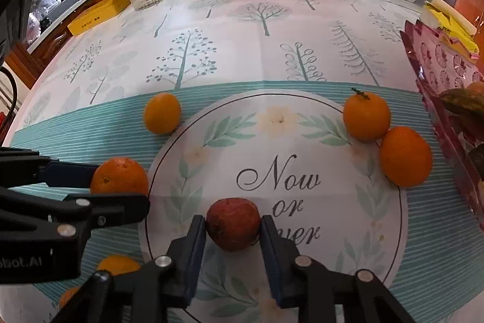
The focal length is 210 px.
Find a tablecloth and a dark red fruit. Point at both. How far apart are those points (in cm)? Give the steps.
Tablecloth: at (231, 42), depth ≈ 22.5 cm
Dark red fruit: at (233, 223), depth ≈ 10.5 cm
Offset across the image ≈ 17.9 cm
Depth offset = 22.5 - 10.5 = 12.0 cm
Distance = √(offset across the image² + depth offset²) = √(17.9² + 12.0²) = 21.6 cm
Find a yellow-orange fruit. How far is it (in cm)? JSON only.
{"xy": [161, 113], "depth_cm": 15.7}
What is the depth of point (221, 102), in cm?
18.3
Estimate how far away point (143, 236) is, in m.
0.140
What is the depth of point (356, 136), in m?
0.139
